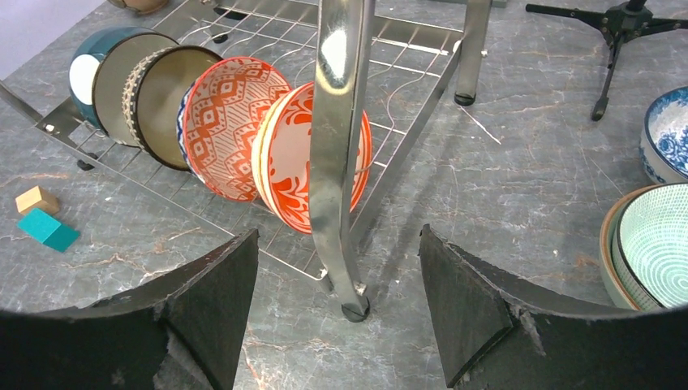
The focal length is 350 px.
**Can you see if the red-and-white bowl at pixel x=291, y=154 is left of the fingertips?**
Yes.

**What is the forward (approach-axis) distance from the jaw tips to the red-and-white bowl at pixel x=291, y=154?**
90 mm.

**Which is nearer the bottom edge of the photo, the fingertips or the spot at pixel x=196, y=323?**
The spot at pixel x=196, y=323.

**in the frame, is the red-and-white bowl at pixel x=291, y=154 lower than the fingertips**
No.

